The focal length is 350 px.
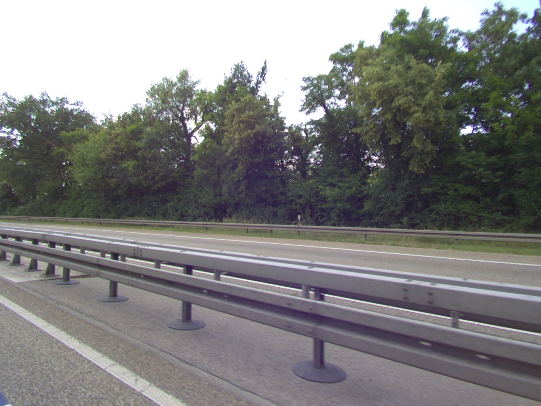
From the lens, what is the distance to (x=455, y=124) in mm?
17183

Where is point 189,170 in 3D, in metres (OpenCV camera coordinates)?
(-8.70, -3.38, 36.81)

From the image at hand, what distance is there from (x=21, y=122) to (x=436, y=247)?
169ft

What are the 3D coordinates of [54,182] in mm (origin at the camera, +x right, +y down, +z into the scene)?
(-30855, -2833, 48292)

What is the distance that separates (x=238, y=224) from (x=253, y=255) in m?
12.2

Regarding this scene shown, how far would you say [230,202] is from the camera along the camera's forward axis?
1031 inches

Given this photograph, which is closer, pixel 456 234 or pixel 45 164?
pixel 456 234

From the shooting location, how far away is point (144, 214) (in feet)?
111

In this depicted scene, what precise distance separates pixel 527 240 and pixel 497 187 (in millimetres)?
4604

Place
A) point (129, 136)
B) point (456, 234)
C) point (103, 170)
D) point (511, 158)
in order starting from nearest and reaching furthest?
point (456, 234) → point (511, 158) → point (129, 136) → point (103, 170)

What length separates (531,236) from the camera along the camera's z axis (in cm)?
1347

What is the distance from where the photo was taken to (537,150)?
1638 cm

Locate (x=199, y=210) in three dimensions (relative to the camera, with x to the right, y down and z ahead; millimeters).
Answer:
(-6195, 596, 30087)

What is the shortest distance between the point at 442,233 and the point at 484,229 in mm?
2960

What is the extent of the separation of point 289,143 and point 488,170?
488 inches

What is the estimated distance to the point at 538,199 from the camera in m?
15.8

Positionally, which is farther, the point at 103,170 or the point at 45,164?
the point at 45,164

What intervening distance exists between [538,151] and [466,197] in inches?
174

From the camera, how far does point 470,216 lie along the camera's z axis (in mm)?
17727

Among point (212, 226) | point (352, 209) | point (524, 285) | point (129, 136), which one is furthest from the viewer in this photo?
point (129, 136)

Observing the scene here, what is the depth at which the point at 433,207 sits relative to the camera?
816 inches

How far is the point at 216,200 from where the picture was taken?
91.8 ft

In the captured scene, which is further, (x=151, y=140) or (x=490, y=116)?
(x=151, y=140)
